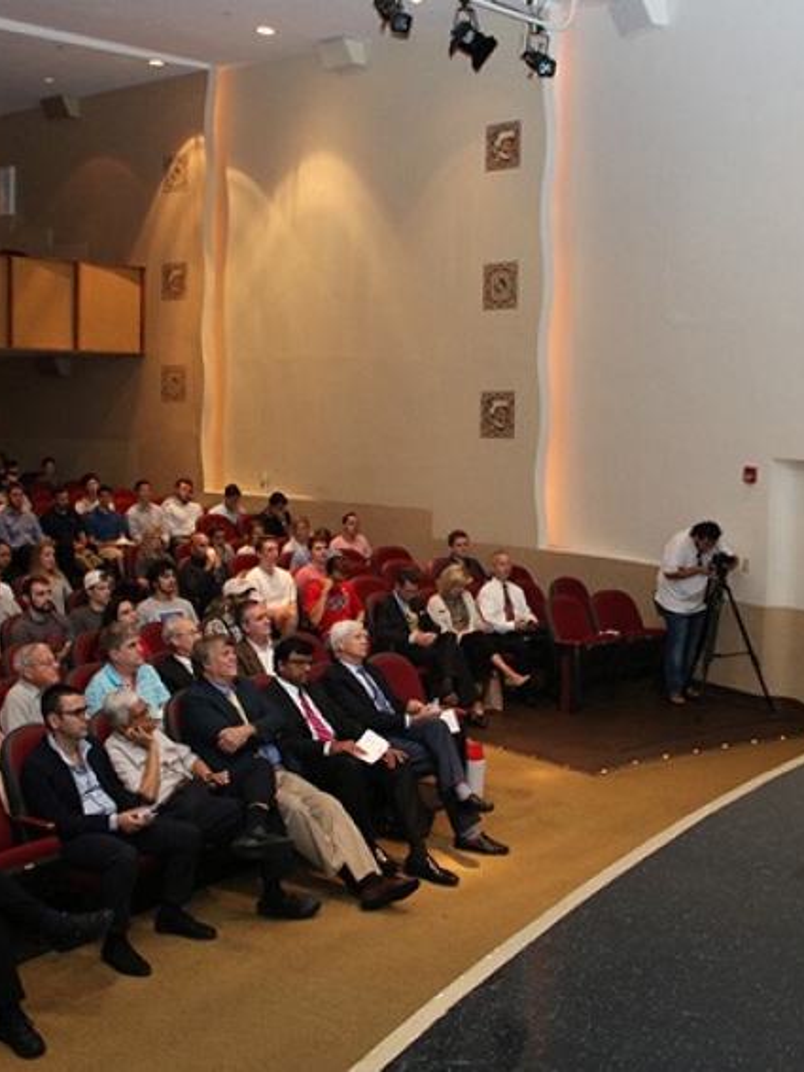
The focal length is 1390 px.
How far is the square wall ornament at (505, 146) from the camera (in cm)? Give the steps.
Edge pixels: (503, 121), (503, 170)
Real size: about 36.6 cm
Size in the image = 170 - 121 = 49 px
Depth = focal length * real size / size in the image = 1390 * 36.6 / 49 = 1038.2 cm
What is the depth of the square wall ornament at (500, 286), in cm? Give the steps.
Edge pixels: (500, 262), (500, 311)
Real size: about 36.8 cm
Size in the image = 311 - 262 = 49 px
Depth = focal length * real size / size in the image = 1390 * 36.8 / 49 = 1043.9 cm
